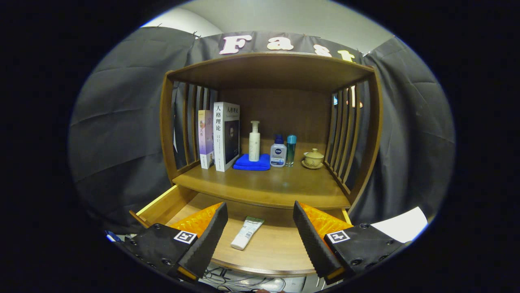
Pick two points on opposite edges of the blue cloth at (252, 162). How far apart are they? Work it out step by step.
Physical size ≈ 12.3 cm
Endpoints: (235, 162), (269, 162)
Size in pixels = 269 − 235 = 34 px
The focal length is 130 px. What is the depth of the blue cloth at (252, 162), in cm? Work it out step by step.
Distance = focal length × physical size ÷ size in pixels = 130 × 12.3 ÷ 34 = 47.0 cm
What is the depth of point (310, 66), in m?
0.249
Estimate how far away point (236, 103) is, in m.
0.581
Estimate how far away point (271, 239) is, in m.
0.285
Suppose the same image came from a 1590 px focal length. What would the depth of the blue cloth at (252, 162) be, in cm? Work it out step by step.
Distance = focal length × physical size ÷ size in pixels = 1590 × 12.3 ÷ 34 = 575.2 cm
